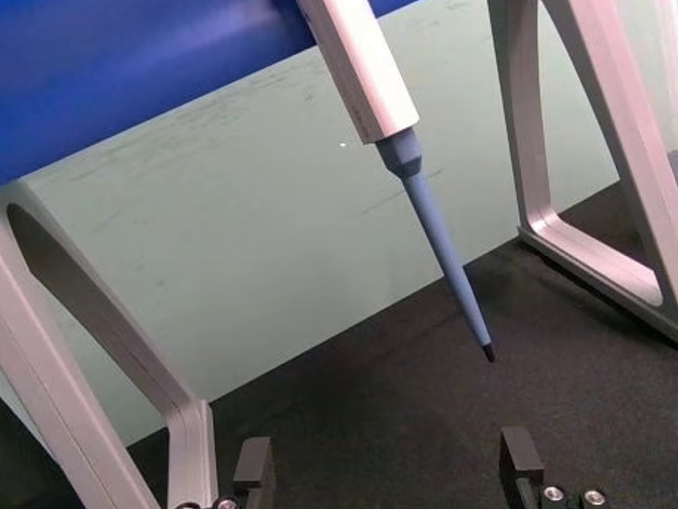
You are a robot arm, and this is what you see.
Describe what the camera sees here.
A white and blue-grey pipette hangs at an angle with its dark tip pointing down, below a blue surface at the top of the view. Pale grey frames stand on either side, with a pale green panel behind and a dark, textured surface below. Two dark gripper jaws show at the bottom edge.
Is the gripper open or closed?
It is open, with a wide gap between its two jaws.
distance camera the point @ (185, 18)
0.235 m
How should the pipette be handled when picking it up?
Grip it gently by its thick white body and keep the thin tip from bumping anything.
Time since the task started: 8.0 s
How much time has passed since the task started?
8.0 seconds
